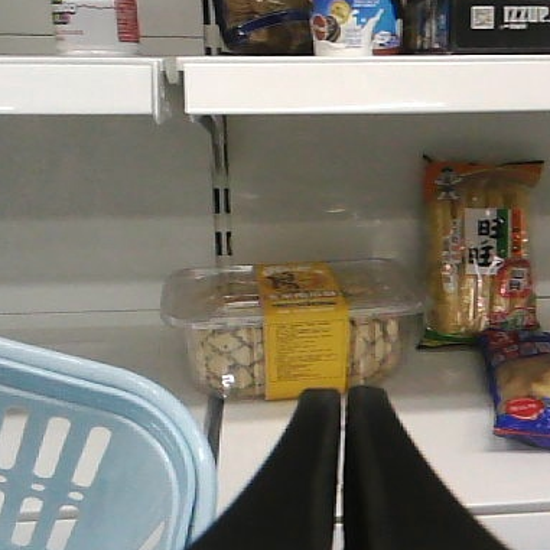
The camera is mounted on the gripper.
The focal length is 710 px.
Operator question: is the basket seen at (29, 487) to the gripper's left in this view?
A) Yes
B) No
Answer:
A
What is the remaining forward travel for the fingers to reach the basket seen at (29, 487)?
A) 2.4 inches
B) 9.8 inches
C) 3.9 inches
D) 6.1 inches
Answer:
D
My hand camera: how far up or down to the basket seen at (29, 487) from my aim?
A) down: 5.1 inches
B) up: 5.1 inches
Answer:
A
